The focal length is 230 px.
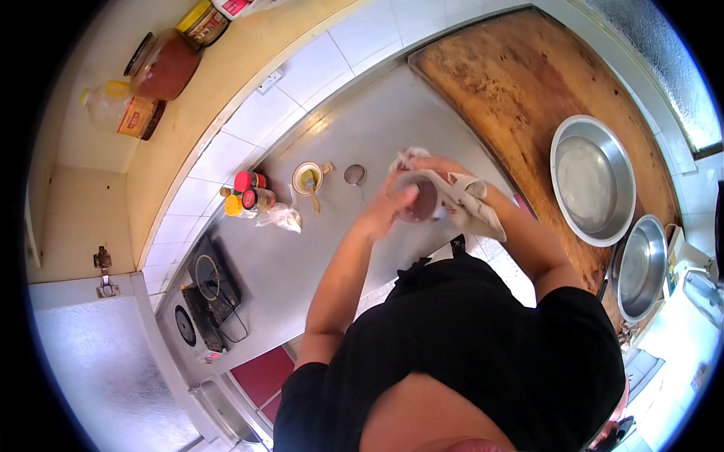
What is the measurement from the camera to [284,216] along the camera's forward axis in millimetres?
704

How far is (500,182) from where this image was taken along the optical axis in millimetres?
608

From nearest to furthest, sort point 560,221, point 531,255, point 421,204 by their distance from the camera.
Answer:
point 531,255, point 421,204, point 560,221

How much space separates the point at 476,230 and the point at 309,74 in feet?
1.980

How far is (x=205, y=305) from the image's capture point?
85.9cm

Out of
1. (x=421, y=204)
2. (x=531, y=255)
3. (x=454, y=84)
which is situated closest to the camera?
(x=531, y=255)

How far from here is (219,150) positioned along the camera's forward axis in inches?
26.50

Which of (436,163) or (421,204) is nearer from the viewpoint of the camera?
(436,163)

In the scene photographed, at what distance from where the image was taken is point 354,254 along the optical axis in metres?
0.375

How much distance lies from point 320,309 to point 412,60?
0.786 m

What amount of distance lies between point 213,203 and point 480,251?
4.746 ft

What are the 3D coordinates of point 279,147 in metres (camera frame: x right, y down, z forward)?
(-0.362, -0.301, 0.729)

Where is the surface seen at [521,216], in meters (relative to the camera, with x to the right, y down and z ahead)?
(0.223, -0.024, 0.320)

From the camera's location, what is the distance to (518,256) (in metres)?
0.342

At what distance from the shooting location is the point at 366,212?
35.5 cm

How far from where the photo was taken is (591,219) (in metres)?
0.455

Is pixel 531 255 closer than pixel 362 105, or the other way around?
pixel 531 255

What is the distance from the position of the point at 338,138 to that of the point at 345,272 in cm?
50.8

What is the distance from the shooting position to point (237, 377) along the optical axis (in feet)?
3.107

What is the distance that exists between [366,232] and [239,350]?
0.967m

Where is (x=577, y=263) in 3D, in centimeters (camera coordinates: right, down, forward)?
(61.3, 10.0, 52.1)

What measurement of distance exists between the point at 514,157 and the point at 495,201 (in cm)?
32.8

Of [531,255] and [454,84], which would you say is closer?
[531,255]
